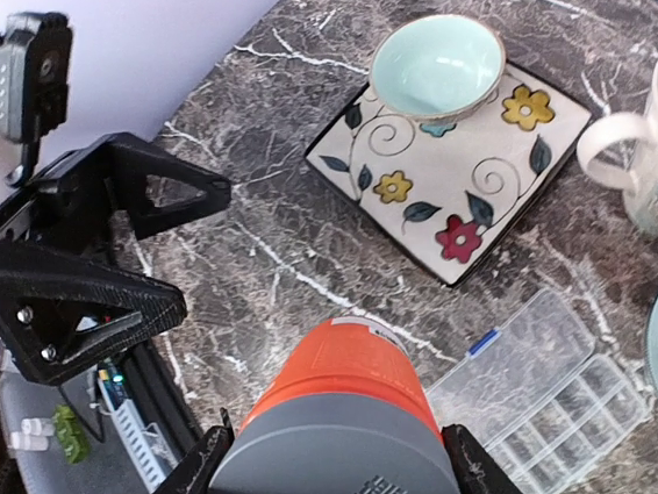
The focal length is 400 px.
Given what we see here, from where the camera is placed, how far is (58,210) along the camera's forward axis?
0.163 meters

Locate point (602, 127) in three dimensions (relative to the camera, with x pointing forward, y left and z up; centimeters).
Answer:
(18.4, -15.7, 6.8)

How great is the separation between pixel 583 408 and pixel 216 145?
49.3 centimetres

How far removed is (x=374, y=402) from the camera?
0.071 m

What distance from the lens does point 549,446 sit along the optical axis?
0.245 metres

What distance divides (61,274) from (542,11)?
1.602ft

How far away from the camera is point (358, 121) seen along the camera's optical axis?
1.281 ft

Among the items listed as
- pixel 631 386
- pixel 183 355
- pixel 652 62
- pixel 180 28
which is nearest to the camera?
pixel 631 386

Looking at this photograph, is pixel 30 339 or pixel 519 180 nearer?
pixel 30 339

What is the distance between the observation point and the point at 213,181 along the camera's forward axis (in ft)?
0.682

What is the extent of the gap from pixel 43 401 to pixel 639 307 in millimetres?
816

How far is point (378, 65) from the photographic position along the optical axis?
1.088 feet

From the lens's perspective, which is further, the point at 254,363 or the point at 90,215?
the point at 254,363

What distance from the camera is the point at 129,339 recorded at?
0.146 m

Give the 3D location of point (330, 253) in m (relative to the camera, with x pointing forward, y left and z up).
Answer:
(0.377, -0.002, -0.007)

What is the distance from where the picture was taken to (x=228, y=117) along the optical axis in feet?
1.655

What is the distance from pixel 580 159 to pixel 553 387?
0.169 m

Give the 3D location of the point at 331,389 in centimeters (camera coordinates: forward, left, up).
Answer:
(7.6, -0.1, -2.8)

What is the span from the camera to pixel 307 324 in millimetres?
366

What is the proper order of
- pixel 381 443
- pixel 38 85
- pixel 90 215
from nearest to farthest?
pixel 381 443 → pixel 38 85 → pixel 90 215

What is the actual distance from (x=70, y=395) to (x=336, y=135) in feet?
1.769

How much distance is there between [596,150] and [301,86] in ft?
1.178
